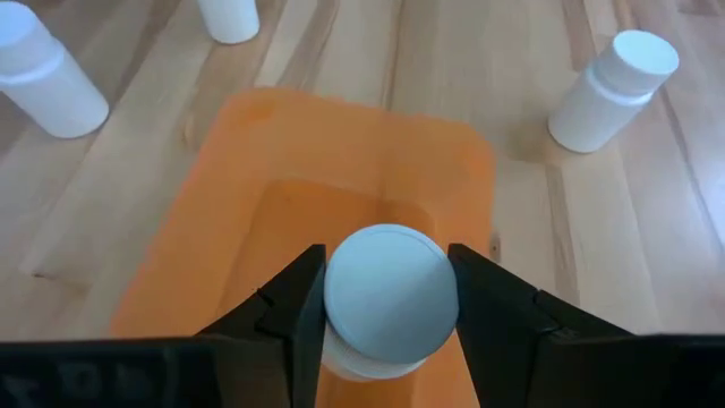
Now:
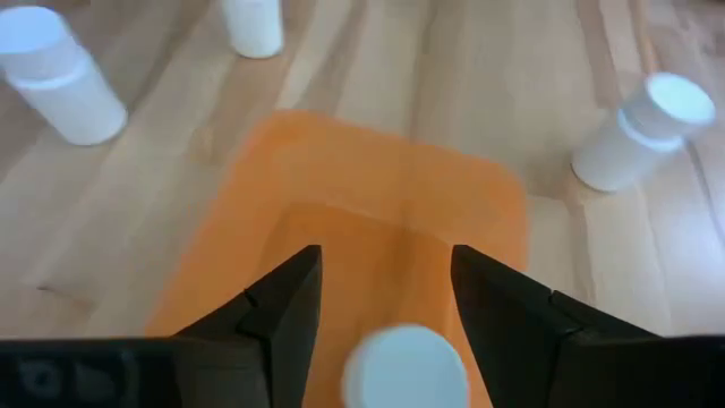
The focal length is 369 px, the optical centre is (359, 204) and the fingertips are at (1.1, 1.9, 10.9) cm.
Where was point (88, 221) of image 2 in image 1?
[77, 210]
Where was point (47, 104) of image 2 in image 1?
[25, 99]
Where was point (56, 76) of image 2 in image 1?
[31, 70]
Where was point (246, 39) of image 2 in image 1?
[222, 26]
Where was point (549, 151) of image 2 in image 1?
[527, 115]
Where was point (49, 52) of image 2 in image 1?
[21, 46]
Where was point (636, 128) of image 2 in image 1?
[605, 86]
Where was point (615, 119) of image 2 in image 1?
[585, 79]
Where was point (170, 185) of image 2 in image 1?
[154, 171]
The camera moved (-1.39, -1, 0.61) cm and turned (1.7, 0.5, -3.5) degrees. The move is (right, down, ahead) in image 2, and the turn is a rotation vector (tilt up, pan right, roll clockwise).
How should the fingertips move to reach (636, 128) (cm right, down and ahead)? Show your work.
In image 1: (605, 86)
Lens distortion: small
With the camera's turn undone = (605, 86) rotated by (-1.7, -0.5, 3.5) degrees = (605, 113)
Disparity in x = 605 - 636 = -31 px
Pixels from centre = 605 - 359 = 246 px
Depth = (focal length * move right - pixels from centre * move ahead) / disparity = (369 * (-1.39) - 246 * 0.61) / (-31) = (-512.91 - 150.06) / (-31) = -662.97 / (-31) = 21.4 cm
Right of the camera ~ 16.3 cm
Down from the camera ~ -4.5 cm
From the fingertips = (right, down, depth) - fingertips = (16.3, -4.5, 21.4) - (1.1, 1.9, 10.9) = (15.2, -6.4, 10.5) cm
Between the fingers? no
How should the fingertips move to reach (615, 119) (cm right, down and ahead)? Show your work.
In image 1: (585, 79)
Lens distortion: small
With the camera's turn undone = (585, 79) rotated by (-1.7, -0.5, 3.5) degrees = (585, 105)
Disparity in x = 585 - 615 = -30 px
Pixels from centre = 585 - 359 = 226 px
Depth = (focal length * move right - pixels from centre * move ahead) / disparity = (369 * (-1.39) - 226 * 0.61) / (-30) = (-512.91 - 137.86) / (-30) = -650.77 / (-30) = 21.7 cm
Right of the camera ~ 15.3 cm
Down from the camera ~ -5.1 cm
From the fingertips = (right, down, depth) - fingertips = (15.3, -5.1, 21.7) - (1.1, 1.9, 10.9) = (14.2, -7.0, 10.8) cm
Between the fingers? no
